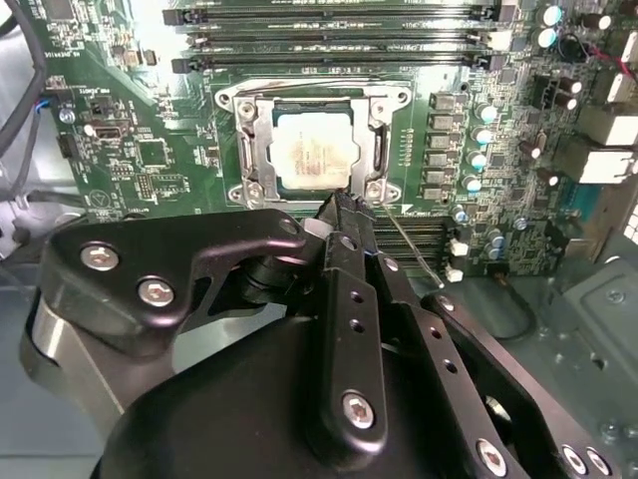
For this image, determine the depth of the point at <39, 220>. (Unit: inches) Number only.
10.5
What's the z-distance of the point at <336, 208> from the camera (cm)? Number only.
15.1
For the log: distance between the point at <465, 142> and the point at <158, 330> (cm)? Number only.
20.1
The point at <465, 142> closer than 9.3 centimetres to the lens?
no
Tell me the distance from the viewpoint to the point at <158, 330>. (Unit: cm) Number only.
6.5
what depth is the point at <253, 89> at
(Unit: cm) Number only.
20.2
